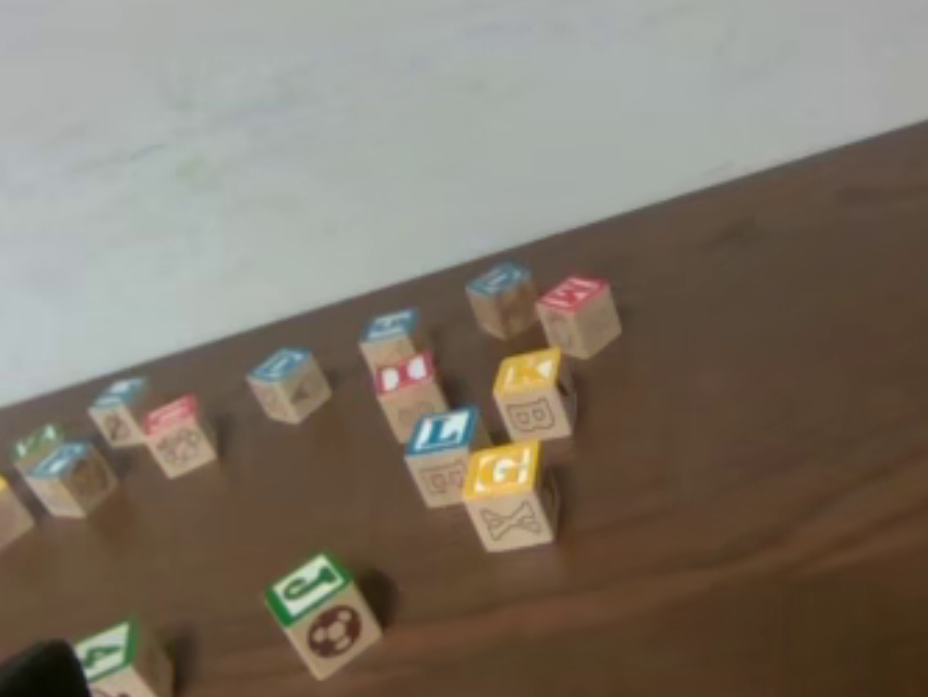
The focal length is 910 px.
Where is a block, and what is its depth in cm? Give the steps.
Position in the image: (319, 606)
Endpoints: (296, 573), (352, 657)
Apparent size = √((352 - 296)² + (657 - 573)²) = 101 px
Real size ≈ 3.8 cm
Depth = focal length · real size / apparent size = 910 · 3.8 / 101 = 34.2 cm
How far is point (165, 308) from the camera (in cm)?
63.8
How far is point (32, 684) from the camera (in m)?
0.082
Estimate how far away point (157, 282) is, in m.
0.628
